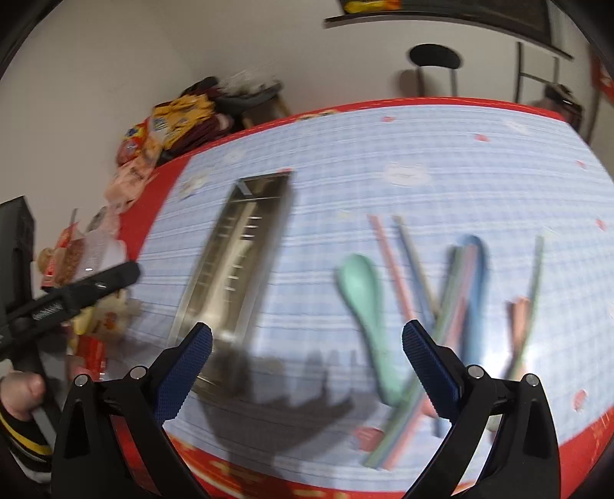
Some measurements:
The photo places the mint spoon @ column 363, row 304 at a depth of 0.22 metres.
The camera is separated from the point at column 382, row 414 by 0.16 metres.
Judging by eye, the tray @ column 234, row 264 is 0.29 metres from the camera.
Looking at the point at column 381, row 250 and the point at column 352, row 196, the one further back is the point at column 352, row 196.
The estimated depth of the chopsticks @ column 393, row 269 from the camera is 0.23 metres.
The depth of the point at column 217, row 299 is 0.26 metres.
